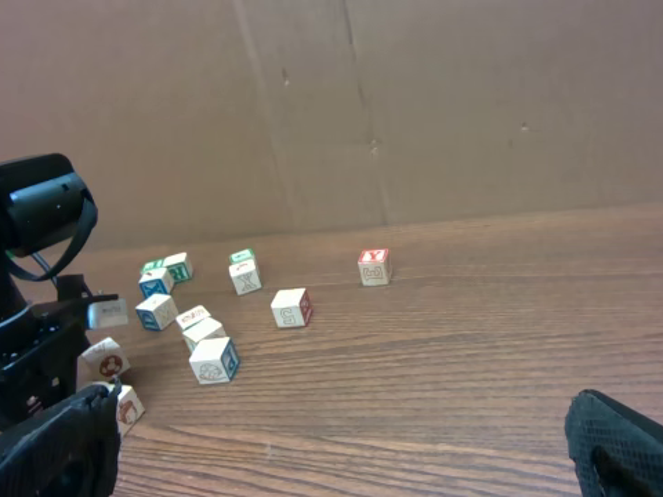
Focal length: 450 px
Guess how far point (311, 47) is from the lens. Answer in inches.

Along the camera's viewing axis, point (311, 47) is 22.4 in out.

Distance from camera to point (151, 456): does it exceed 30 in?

Nope.

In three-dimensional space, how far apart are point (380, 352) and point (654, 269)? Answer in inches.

The estimated distance from point (654, 269) to point (380, 352) is 10.7 in.

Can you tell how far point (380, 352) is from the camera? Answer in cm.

Point (380, 352) appears at a camera distance of 39.7 cm.

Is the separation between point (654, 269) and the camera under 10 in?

Nope.

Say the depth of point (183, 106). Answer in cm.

The camera sees point (183, 106) at a depth of 67.3 cm.

